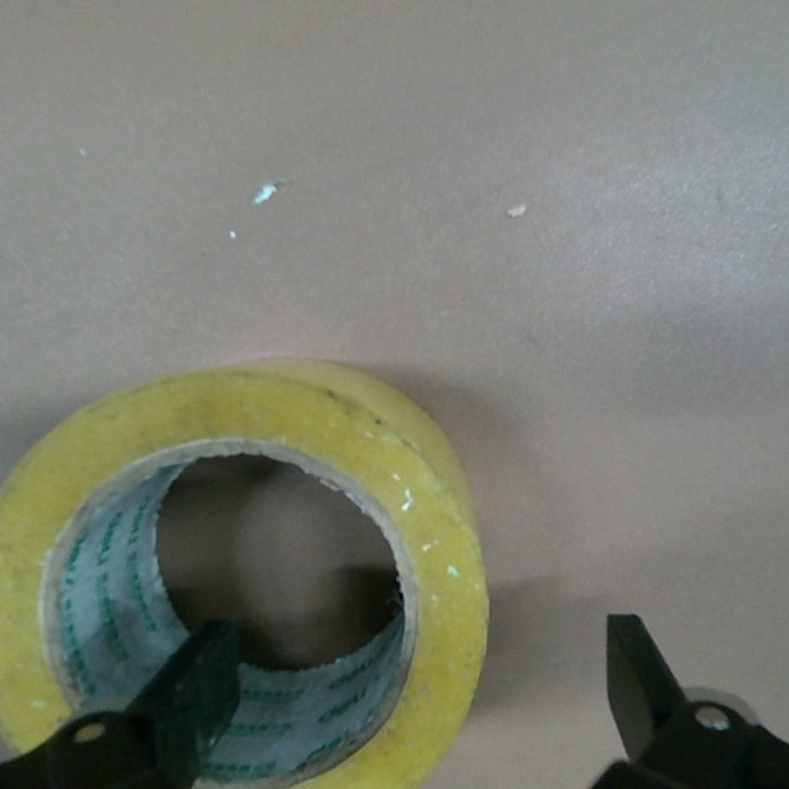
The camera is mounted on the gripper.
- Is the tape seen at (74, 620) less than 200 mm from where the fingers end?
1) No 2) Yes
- 2
